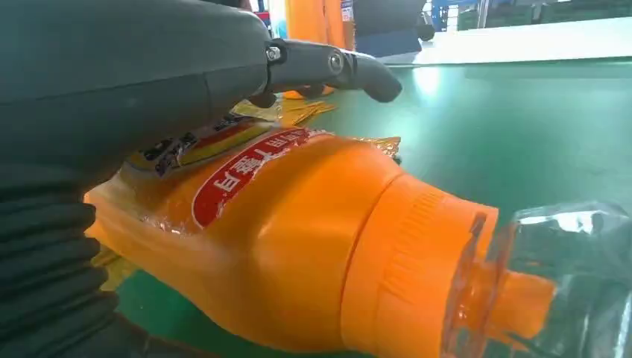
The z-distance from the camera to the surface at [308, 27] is 40.2 cm.
